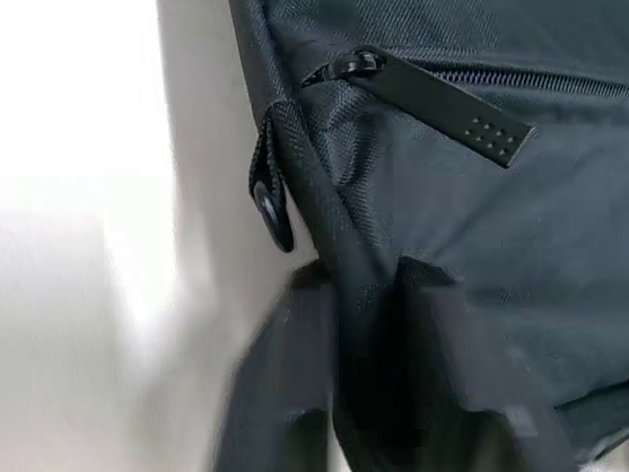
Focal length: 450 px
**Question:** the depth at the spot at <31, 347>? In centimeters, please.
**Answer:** roughly 9.8cm

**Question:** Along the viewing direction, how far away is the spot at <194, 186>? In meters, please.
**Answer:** roughly 0.124m

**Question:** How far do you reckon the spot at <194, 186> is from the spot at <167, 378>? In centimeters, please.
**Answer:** roughly 5.1cm

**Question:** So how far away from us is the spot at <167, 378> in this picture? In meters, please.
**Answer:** roughly 0.107m

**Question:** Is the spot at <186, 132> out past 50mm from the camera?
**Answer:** yes

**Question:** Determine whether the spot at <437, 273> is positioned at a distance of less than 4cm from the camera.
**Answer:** no

